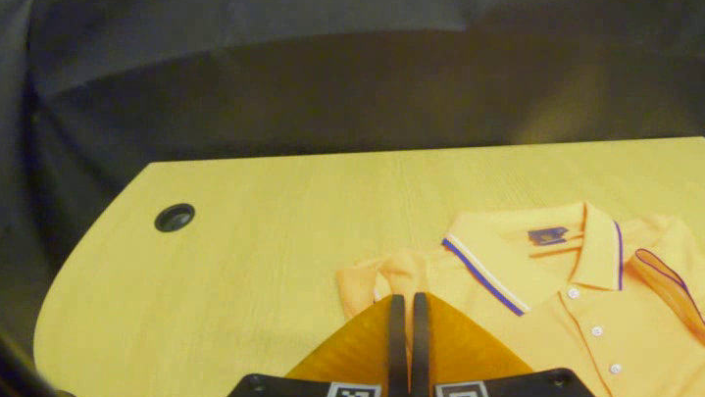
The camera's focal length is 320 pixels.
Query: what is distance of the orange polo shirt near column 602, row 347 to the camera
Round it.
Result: approx. 14 centimeters
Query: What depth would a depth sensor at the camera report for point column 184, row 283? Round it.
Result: approx. 26 centimeters
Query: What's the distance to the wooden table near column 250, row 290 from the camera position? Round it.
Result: approx. 25 centimeters
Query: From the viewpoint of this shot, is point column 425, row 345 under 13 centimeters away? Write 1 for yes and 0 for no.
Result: 1
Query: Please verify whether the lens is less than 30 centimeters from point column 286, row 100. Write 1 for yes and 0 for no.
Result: 0
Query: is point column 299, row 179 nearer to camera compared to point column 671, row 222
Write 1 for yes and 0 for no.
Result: 0
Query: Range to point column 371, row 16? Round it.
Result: approx. 32 centimeters
